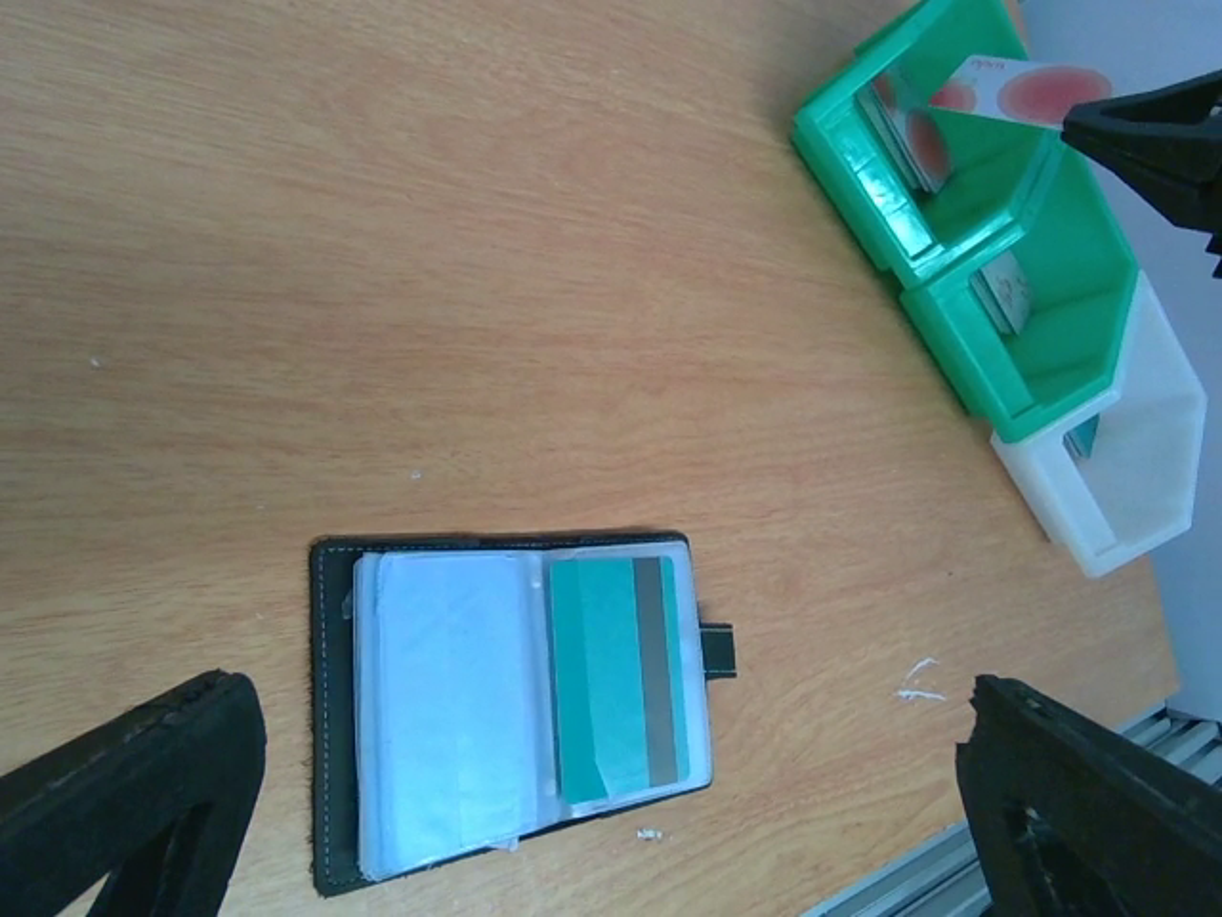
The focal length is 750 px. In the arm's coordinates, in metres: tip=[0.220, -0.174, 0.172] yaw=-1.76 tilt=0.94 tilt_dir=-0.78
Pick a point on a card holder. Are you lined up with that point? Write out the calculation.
Card holder: at (333, 554)
Where the gripper would land if lowered vertically: (277, 686)
Offset right in the image ~ 0.011 m
Offset up in the image ~ 0.040 m
Image right, in the arm's axes = (cos(yaw), sin(yaw)) = (cos(-1.76), sin(-1.76)) = (-0.188, -0.982)
Image up, in the arm's axes = (-sin(yaw), cos(yaw)) = (0.982, -0.188)
Move = offset right * image right + offset up * image up = 0.011 * (-0.188, -0.982) + 0.040 * (0.982, -0.188) = (0.037, -0.018) m
New position = tip + move = (0.220, -0.174) + (0.037, -0.018) = (0.257, -0.192) m
Length of the move = sqrt(0.037**2 + (-0.018)**2) = 0.041 m
Lined up (within 0.02 m)? 0.041 >= 0.02, so no
